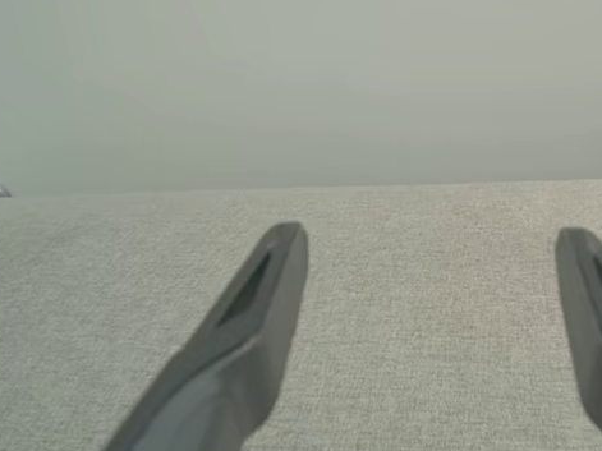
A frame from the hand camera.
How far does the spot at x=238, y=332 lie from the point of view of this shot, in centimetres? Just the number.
8.8
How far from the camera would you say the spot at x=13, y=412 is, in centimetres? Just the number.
33.5
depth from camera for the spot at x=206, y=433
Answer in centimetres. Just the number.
7.7
